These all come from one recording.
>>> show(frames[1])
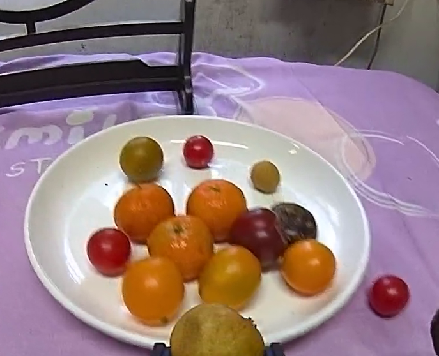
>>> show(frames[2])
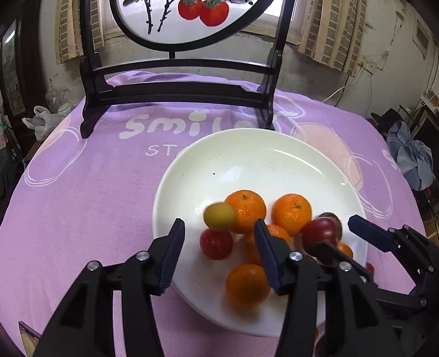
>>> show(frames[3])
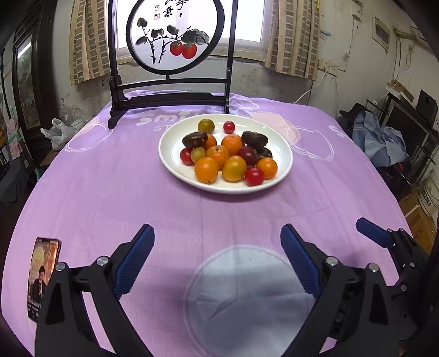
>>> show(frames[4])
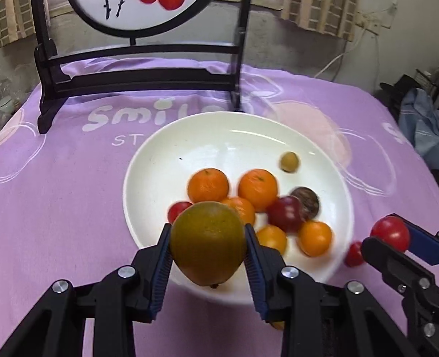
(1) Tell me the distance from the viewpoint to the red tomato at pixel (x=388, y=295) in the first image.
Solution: 24.8 centimeters.
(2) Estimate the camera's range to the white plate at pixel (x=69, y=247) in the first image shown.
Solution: 26.6 centimeters.
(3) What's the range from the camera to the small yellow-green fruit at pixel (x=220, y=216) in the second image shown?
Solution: 13.1 centimeters.
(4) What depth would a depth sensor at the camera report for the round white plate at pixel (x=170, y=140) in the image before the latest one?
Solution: 32.5 centimeters.
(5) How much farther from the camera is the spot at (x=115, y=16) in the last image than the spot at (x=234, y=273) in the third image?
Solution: 7.2 centimeters.
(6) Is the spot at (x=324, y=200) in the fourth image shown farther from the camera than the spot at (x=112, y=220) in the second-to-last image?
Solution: Yes.
